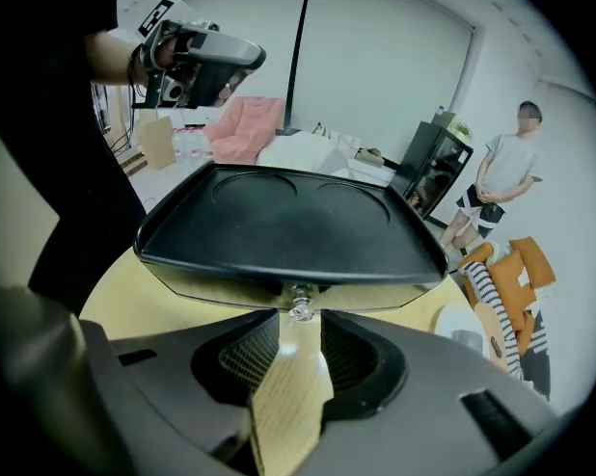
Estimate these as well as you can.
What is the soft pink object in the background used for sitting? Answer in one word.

Chair

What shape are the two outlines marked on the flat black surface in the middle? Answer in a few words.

Round, like circles

How far away from the viewer does the surface at (257,235) sit? In inches, please. Tell me briefly.

I'd say 3.8 inches.

distance camera the surface at (339,137)
In inches, please. Tell me briefly.

It's roughly 53.4 inches from the lens.

What's the camera's distance to the surface at (299,241)? In inches, please. Tell me briefly.

Roughly 3.9 inches from the viewpoint.

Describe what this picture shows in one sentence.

A gripper's dark jaws are in front of a black tray-like object on a light wooden table, in a white-walled room with two people, a pink seat and a dark cabinet.

The surface at (291,144) and the container at (285,215): which is further from the camera? Tell me briefly.

The surface at (291,144) is farther.

